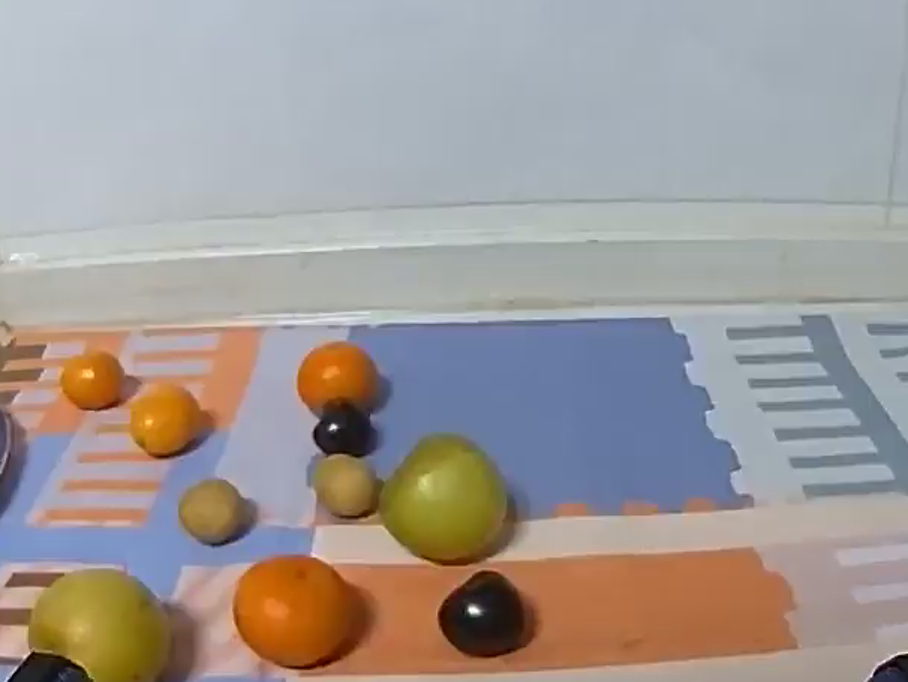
> Estimate the width of the large orange at (295, 607): is it above 7.7 cm?
[A] No [B] Yes
[A]
> To get the large orange at (295, 607) to the horizontal middle of the wrist-camera image, which way does it need to be moved sideways?
[A] left [B] right
[B]
